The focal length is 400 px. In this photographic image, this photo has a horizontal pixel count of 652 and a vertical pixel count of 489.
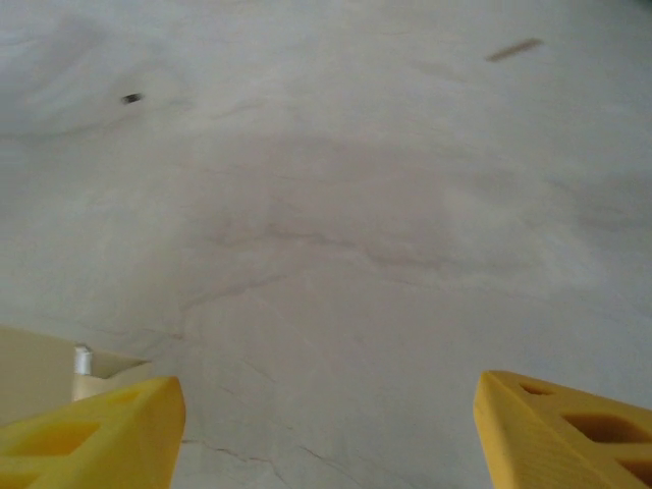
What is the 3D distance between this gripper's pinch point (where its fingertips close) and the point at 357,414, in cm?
11.3

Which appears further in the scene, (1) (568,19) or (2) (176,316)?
(1) (568,19)

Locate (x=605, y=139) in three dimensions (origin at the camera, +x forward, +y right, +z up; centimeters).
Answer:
(24.0, 17.2, 6.5)

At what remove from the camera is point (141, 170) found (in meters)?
0.286

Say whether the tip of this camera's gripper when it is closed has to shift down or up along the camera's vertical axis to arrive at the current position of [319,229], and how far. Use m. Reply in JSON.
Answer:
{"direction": "up", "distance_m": 0.045}

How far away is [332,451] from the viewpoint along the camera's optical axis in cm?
18.9

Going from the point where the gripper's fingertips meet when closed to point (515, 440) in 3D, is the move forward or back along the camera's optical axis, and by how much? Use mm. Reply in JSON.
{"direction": "back", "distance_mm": 18}

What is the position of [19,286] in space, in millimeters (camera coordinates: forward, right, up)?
(258, -196, -27)

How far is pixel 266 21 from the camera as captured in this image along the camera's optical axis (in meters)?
0.339

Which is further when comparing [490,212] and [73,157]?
[73,157]

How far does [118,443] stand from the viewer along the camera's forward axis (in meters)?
0.067

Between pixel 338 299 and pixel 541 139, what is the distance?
161 mm

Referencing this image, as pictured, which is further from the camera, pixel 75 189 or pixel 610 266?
pixel 75 189

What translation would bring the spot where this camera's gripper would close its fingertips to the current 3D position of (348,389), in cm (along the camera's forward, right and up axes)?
(10.7, 1.2, -3.7)

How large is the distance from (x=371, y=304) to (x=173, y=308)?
0.378 feet

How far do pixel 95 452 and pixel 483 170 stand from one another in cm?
23.9

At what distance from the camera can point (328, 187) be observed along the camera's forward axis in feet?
0.835

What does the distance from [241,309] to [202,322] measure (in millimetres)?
24

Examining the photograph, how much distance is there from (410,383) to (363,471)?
0.046 metres

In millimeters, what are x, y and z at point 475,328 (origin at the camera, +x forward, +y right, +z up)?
(203, 78, -42)

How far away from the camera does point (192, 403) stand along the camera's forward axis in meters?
0.208

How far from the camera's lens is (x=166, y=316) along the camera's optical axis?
9.16 inches

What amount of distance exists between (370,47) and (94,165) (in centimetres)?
22.7

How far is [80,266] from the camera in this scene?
0.257 m

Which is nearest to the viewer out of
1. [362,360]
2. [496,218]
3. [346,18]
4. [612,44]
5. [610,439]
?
[610,439]

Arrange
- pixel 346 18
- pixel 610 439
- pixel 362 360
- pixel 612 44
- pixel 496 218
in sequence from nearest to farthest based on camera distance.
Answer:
pixel 610 439 → pixel 362 360 → pixel 496 218 → pixel 612 44 → pixel 346 18

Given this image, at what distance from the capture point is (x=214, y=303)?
0.232 m
